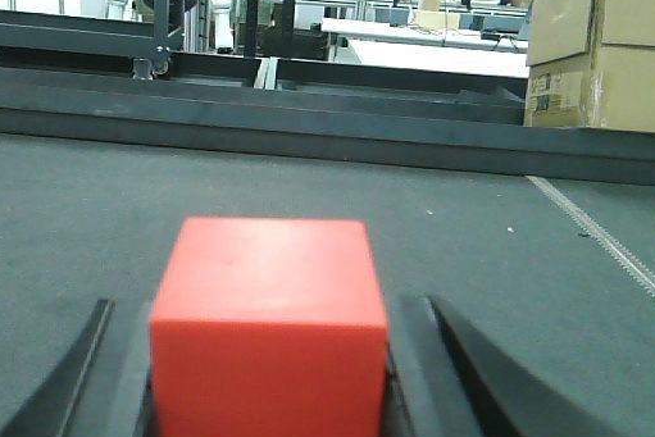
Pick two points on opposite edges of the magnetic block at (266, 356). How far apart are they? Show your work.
Physical size ≈ 3.3 cm
Edge pixels: (151, 356), (387, 356)
Size in pixels = 387 - 151 = 236 px
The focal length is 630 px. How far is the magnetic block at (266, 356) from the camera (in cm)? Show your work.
Depth = focal length × physical size / size in pixels = 630 × 3.3 / 236 = 8.8 cm
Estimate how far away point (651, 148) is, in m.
0.95
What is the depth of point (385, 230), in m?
0.76
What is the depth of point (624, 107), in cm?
91.7
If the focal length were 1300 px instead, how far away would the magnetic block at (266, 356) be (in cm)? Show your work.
Depth = focal length × physical size / size in pixels = 1300 × 3.3 / 236 = 18.2 cm
